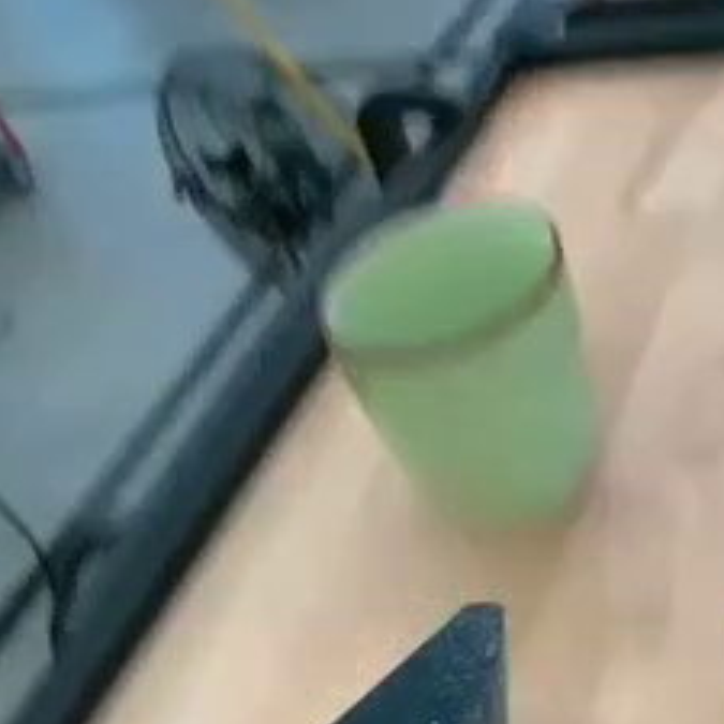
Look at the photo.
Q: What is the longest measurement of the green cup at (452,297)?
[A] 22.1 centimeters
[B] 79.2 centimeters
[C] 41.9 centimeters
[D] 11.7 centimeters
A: D
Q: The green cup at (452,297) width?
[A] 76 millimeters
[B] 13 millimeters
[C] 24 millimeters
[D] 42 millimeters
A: A
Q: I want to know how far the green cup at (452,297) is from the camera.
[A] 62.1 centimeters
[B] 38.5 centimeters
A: B
